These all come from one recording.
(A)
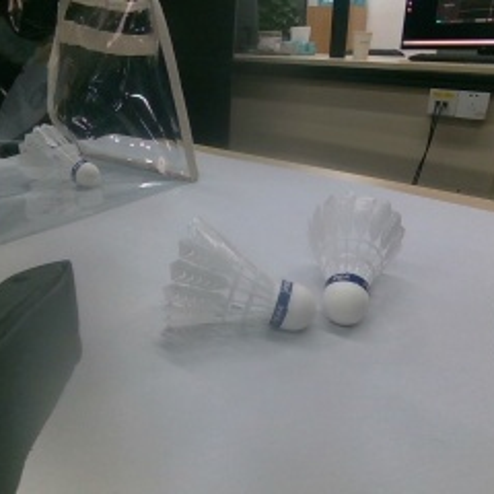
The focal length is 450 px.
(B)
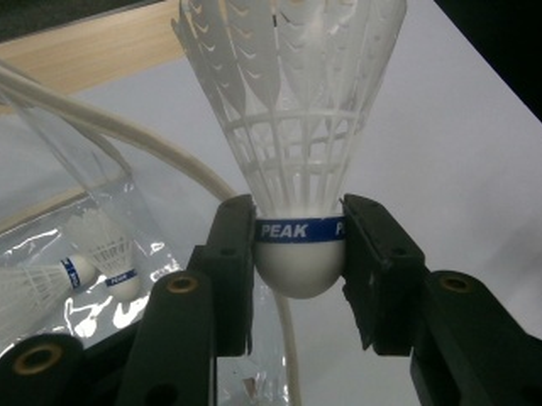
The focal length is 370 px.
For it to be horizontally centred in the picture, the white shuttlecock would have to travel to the right.
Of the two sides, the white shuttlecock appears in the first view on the right.
